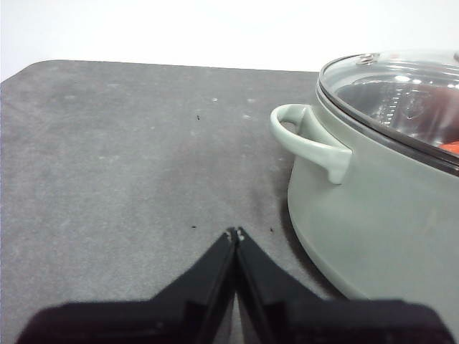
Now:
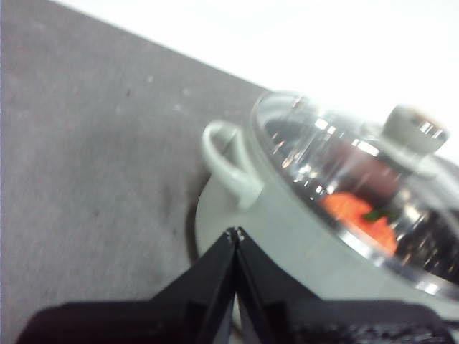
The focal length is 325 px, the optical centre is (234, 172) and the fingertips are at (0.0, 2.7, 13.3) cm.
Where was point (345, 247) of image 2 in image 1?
out of view
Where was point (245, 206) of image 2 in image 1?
[337, 177]
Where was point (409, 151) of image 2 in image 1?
out of view
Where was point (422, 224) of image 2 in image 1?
out of view
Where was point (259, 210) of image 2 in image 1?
[355, 176]
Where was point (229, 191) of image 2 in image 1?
[314, 165]
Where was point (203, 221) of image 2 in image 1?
[296, 210]
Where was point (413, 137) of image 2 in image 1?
out of view
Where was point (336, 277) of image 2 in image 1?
out of view
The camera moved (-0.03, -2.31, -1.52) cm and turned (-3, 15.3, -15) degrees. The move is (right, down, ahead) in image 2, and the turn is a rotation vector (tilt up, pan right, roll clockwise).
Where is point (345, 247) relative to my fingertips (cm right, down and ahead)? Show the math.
In image 1: out of view, so can't triangulate
Depth by eye ≈ 19.2 cm
Right of the camera = (x - centre x) · depth / focal length = (345 - 234) · 19.2 / 325 = 6.6 cm
Down from the camera = (y - centre y) · depth / focal length = (247 - 172) · 19.2 / 325 = 4.4 cm
From the fingertips = (right, down, depth) - fingertips = (6.6, 4.4, 19.2) - (0.0, 2.7, 13.3) = (6.6, 1.7, 5.9) cm
Is that point where the fingertips would close? no
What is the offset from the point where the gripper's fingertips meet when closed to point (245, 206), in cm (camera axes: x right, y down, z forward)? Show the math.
In image 1: (337, 177)
Lens distortion: small
Without the rotation = (337, 177) rotated by (3, -15.3, 15) degrees = (245, 174)
Parallax in y = 174 - 206 = -32 px
Pixels from centre = 174 - 172 = 2 px
Depth = (focal length · move down - pixels from centre · move ahead) / parallax = (325 · (-2.31) - 2 · (-1.52)) / (-32) = (-750.75 - (-3.04)) / (-32) = -747.71 / (-32) = 23.4 cm
Right of the camera = (x - centre x) · depth / focal length = (245 - 234) · 23.4 / 325 = 0.8 cm
Down from the camera = (y - centre y) · depth / focal length = (206 - 172) · 23.4 / 325 = 2.4 cm
From the fingertips = (right, down, depth) - fingertips = (0.8, 2.4, 23.4) - (0.0, 2.7, 13.3) = (0.8, -0.3, 10.1) cm
Is that point where the fingertips would close? no
